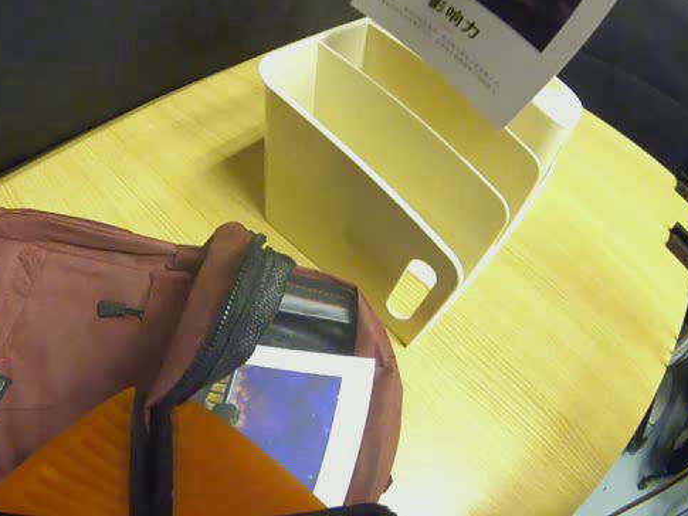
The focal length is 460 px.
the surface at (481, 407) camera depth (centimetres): 42.2
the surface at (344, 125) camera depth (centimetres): 43.7
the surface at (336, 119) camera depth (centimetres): 43.7
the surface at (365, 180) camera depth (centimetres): 33.4
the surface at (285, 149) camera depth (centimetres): 38.1
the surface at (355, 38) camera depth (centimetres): 41.4
